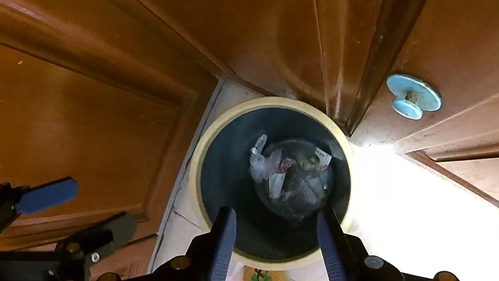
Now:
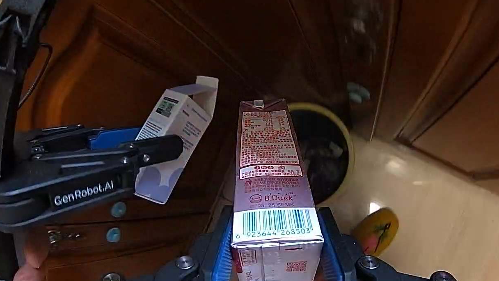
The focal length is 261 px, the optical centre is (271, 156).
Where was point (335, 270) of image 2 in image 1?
on the gripper
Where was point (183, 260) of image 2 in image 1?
on the gripper
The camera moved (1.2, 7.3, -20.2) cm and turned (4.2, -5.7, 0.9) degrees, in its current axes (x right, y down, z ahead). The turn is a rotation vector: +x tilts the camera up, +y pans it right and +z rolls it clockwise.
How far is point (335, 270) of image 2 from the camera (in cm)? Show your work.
Match in image 1: it moves with the camera, so can't triangulate
Depth ≈ 8.6 cm
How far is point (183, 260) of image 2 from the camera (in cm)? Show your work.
Match in image 1: it moves with the camera, so can't triangulate
Depth ≈ 8.5 cm
